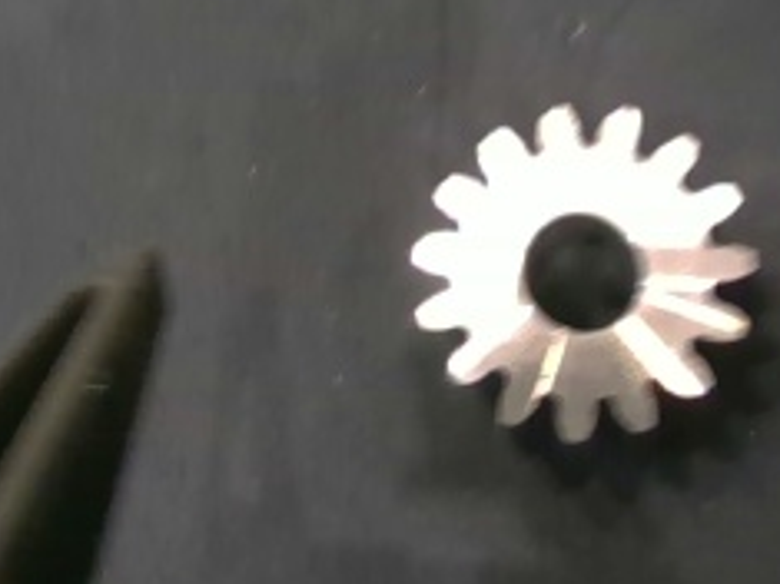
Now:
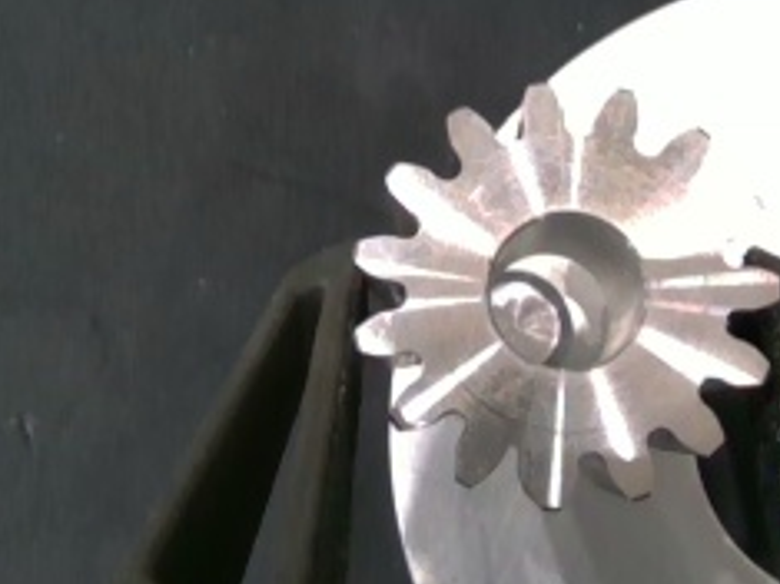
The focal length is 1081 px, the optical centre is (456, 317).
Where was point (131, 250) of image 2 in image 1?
out of view
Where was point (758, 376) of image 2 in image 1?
on the gripper
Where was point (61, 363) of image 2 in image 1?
out of view
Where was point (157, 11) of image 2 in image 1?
out of view
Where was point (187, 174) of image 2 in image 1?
out of view
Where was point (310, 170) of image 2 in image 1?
out of view
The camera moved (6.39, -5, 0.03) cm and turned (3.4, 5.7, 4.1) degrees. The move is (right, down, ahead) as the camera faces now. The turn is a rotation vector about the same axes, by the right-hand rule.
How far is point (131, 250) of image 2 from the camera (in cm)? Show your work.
Match in image 1: out of view, so can't triangulate
Estimated depth ≈ 16.5 cm
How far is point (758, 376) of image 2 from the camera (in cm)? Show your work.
Match in image 1: it moves with the camera, so can't triangulate
Estimated depth ≈ 10.6 cm
